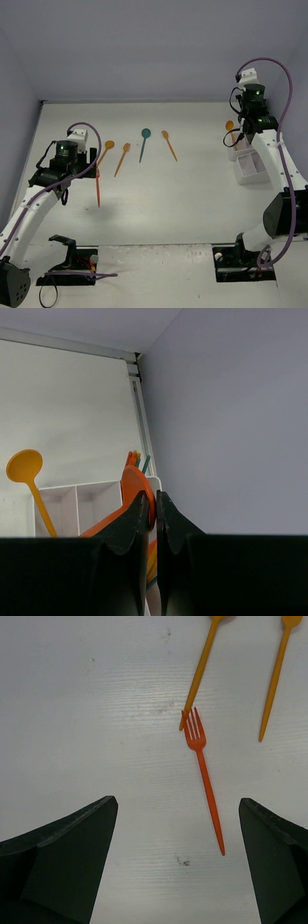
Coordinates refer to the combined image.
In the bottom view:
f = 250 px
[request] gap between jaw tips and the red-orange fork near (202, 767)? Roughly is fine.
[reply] Around 15 centimetres.
